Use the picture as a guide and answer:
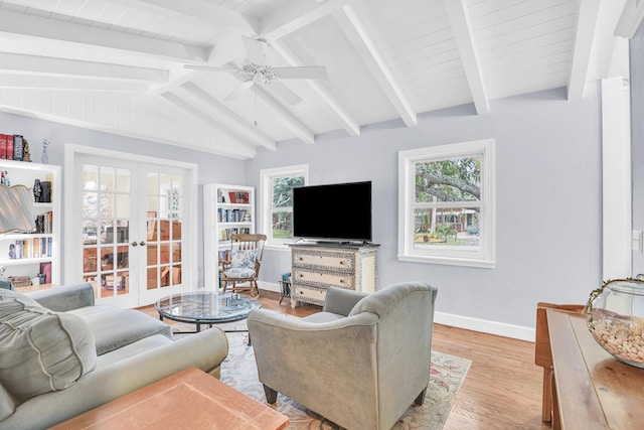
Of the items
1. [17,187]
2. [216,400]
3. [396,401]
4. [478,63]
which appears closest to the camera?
[216,400]

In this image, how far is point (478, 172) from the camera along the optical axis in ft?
11.3

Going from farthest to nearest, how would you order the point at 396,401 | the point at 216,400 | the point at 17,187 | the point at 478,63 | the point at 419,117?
1. the point at 419,117
2. the point at 478,63
3. the point at 17,187
4. the point at 396,401
5. the point at 216,400

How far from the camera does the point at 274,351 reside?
6.07ft

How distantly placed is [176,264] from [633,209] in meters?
4.96

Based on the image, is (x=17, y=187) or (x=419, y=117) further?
(x=419, y=117)

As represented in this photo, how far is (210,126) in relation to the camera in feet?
15.7

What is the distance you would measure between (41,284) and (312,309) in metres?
2.97

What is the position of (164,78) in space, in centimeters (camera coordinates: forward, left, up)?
(349, 173, 151)

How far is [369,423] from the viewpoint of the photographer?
5.12 feet

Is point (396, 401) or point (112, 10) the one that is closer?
point (396, 401)

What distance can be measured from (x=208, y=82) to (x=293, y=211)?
1.96 m

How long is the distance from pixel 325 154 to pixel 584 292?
129 inches

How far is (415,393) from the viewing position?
1909 mm

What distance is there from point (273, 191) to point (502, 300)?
3621mm

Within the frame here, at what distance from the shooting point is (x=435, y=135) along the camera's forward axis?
11.8ft

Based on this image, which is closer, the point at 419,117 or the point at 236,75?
the point at 236,75

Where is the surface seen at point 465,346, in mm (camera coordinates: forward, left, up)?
(2980, -1350, -1241)

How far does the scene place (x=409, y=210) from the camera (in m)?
3.84

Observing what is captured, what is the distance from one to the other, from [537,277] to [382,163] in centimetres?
205

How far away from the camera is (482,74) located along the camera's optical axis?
2.96m

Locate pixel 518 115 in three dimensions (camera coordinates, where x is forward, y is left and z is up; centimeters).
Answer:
(313, -195, 99)

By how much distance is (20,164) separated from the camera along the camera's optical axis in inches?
119
